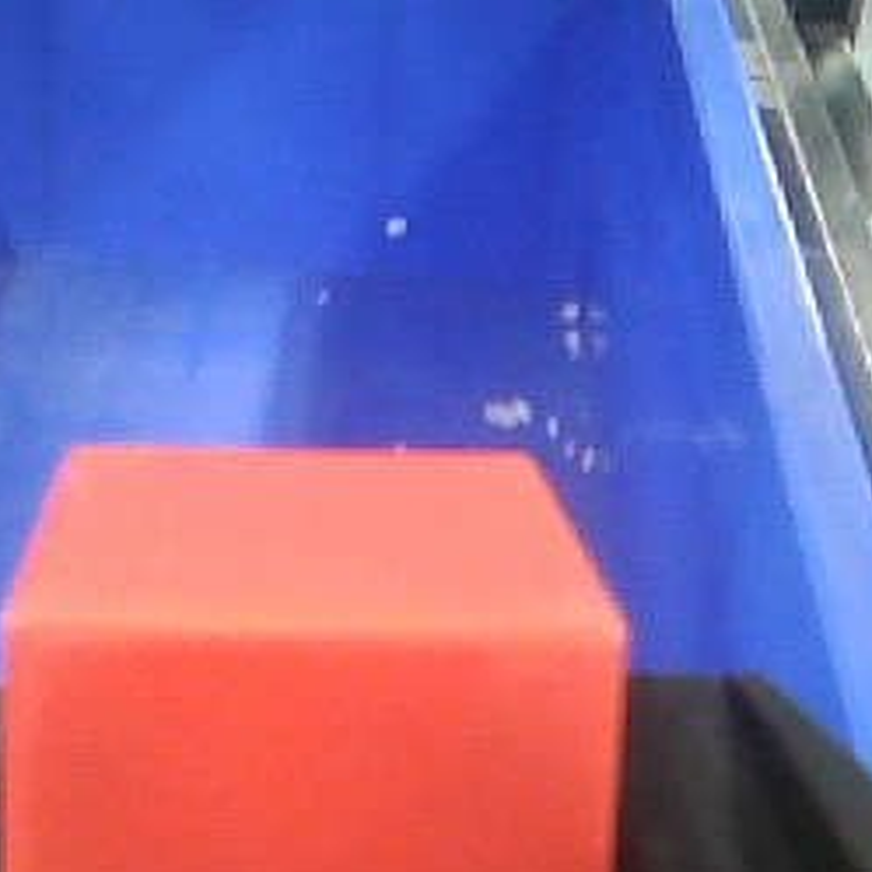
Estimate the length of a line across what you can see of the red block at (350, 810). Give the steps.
Physical size ≈ 3.4 cm
Edge pixels: (1, 810), (618, 810)
Size in pixels = 618 - 1 = 617 px
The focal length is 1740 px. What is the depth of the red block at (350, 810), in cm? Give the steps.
Depth = focal length · physical size / size in pixels = 1740 · 3.4 / 617 = 9.6 cm
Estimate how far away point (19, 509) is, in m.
0.597
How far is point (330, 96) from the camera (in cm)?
68.2
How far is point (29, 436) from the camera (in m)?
0.633
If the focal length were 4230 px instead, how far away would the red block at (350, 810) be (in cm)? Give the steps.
Depth = focal length · physical size / size in pixels = 4230 · 3.4 / 617 = 23.3 cm
